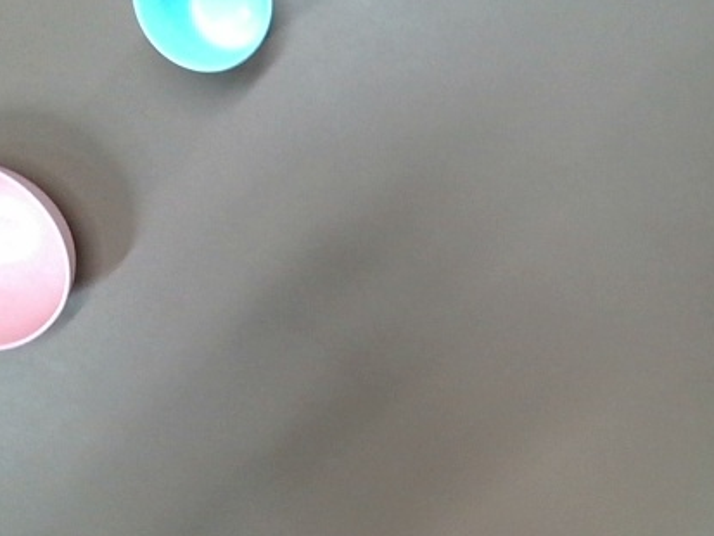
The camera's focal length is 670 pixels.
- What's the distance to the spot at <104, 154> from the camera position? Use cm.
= 49.2
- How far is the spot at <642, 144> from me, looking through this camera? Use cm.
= 47.9
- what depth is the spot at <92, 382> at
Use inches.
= 21.5
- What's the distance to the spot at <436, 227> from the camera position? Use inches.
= 19.7
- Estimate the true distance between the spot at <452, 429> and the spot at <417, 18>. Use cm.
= 31.9
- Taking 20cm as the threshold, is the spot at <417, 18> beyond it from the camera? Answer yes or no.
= yes
